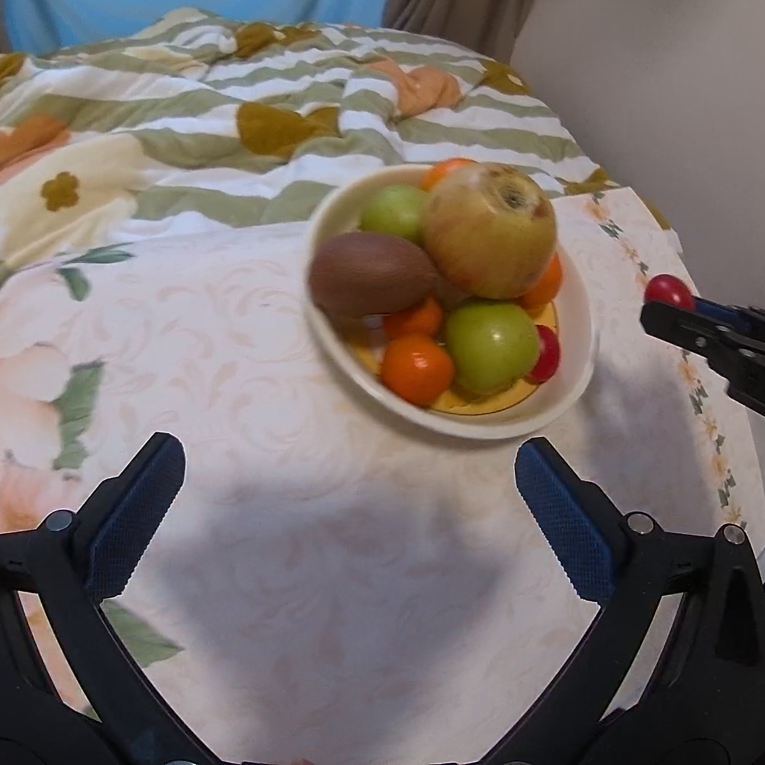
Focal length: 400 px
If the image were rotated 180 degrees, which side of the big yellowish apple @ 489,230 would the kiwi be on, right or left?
right

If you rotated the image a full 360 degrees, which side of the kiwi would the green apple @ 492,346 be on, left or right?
right

